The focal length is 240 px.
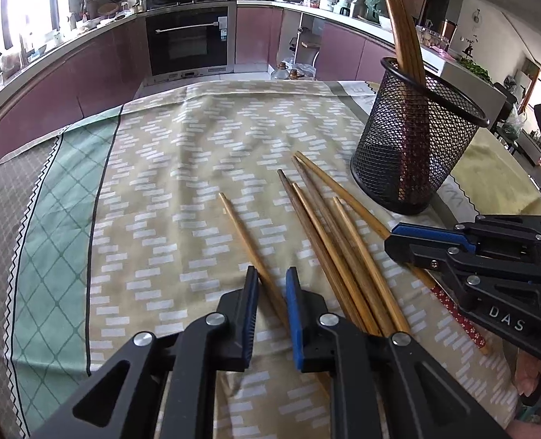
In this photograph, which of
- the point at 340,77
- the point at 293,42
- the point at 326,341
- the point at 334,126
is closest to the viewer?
the point at 326,341

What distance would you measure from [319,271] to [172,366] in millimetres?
96

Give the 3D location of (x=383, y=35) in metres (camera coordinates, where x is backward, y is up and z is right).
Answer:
(-0.614, 0.692, 0.428)

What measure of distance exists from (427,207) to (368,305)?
11.5 cm

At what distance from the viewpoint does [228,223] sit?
0.493 ft

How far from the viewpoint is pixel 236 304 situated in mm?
95

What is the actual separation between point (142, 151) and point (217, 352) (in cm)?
18.5

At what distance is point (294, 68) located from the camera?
1423 mm

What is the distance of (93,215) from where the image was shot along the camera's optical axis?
0.142m

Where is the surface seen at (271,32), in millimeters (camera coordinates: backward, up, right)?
(-1763, 1802, 7)

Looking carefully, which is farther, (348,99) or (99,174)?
(348,99)

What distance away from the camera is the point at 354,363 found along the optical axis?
0.057m

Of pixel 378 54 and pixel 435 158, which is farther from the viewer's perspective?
pixel 378 54

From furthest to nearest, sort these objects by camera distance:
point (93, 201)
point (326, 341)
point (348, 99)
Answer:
point (348, 99)
point (93, 201)
point (326, 341)

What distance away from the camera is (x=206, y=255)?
0.446ft

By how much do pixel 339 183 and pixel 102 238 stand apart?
7.09 inches

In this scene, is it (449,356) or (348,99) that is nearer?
(449,356)

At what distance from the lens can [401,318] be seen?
115 mm

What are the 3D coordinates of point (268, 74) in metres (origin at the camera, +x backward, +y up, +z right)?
(-2.068, 1.454, -0.016)

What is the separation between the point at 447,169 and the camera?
0.441 feet

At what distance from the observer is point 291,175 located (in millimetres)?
182

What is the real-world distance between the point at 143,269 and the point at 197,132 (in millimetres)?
135

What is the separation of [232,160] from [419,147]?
0.139 m
